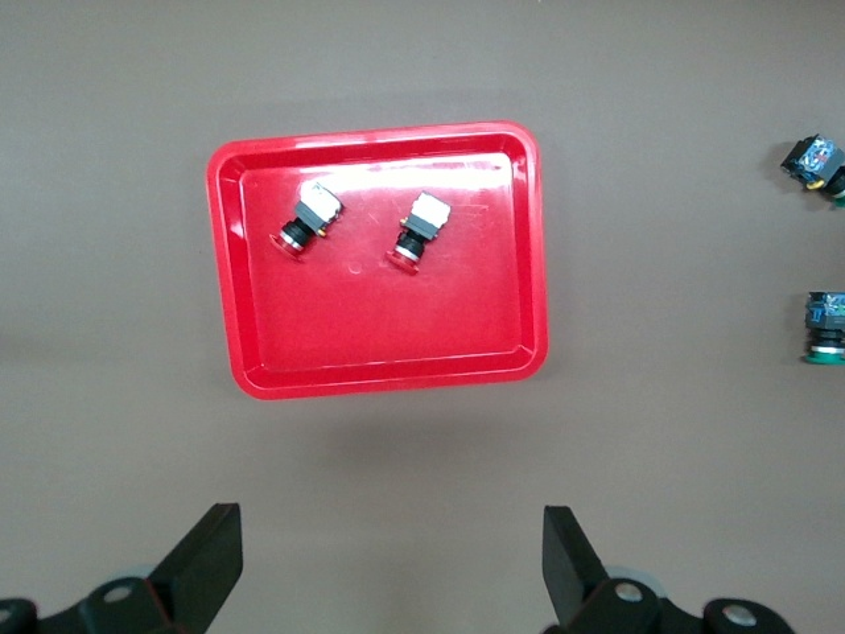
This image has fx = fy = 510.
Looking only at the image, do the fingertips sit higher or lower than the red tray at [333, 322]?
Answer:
Lower
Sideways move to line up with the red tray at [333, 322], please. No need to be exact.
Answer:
Left by 0.09 m
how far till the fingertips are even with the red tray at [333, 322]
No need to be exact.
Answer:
0.39 m
